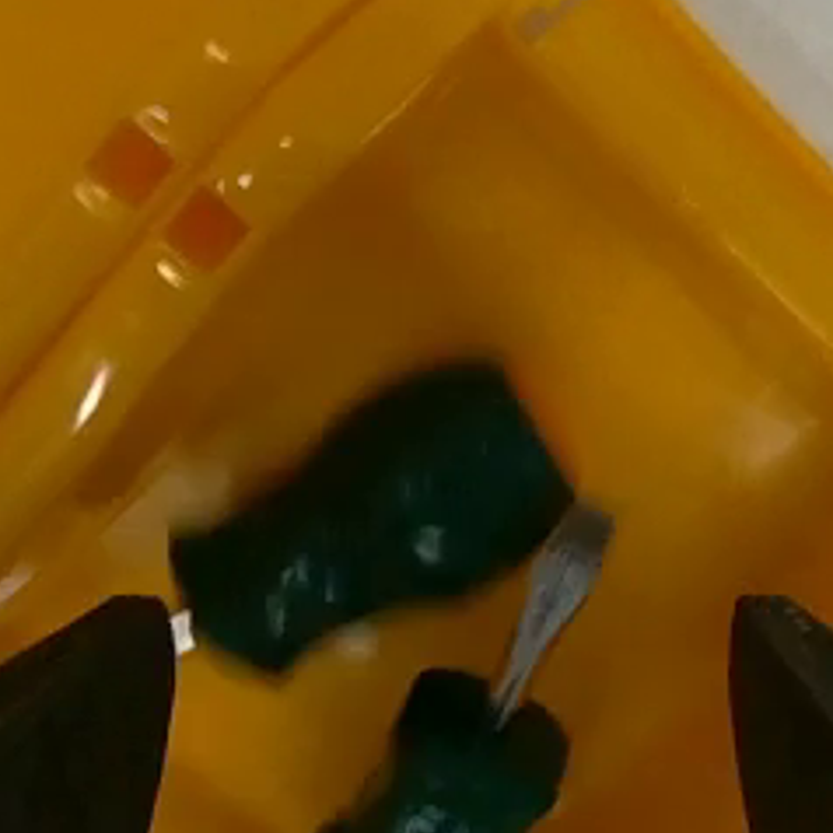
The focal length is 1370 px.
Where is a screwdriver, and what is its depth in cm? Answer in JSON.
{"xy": [432, 488], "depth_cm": 20.0}
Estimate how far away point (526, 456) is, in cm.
20.3
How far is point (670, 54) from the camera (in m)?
0.172
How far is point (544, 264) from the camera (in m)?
0.210
